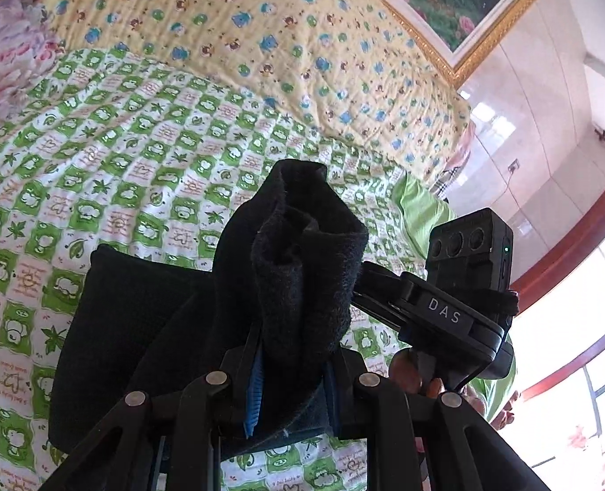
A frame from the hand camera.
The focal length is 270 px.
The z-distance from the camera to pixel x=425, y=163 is 815 mm.
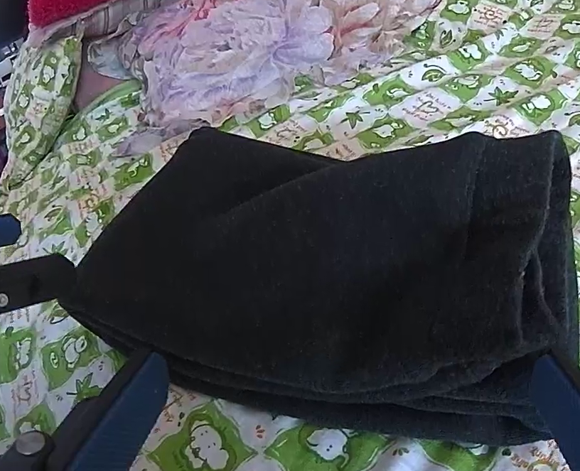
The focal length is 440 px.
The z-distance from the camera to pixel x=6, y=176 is 503 mm.
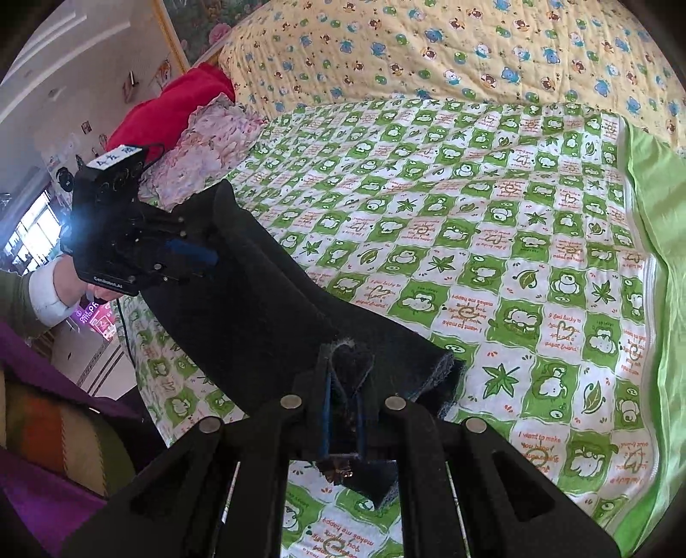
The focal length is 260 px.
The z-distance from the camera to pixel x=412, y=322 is 199 mm.
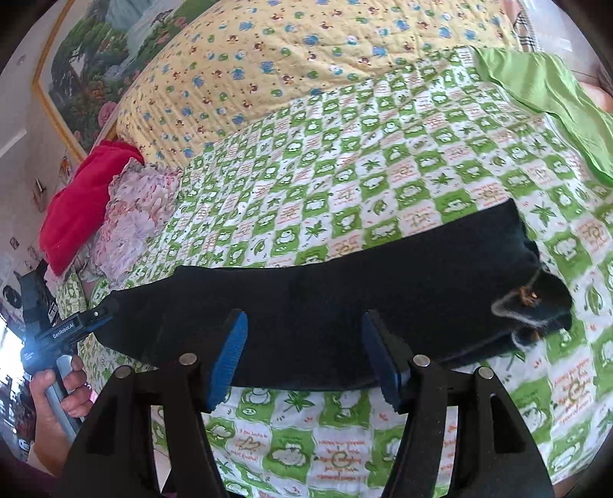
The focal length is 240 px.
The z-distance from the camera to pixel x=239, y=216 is 403 mm.
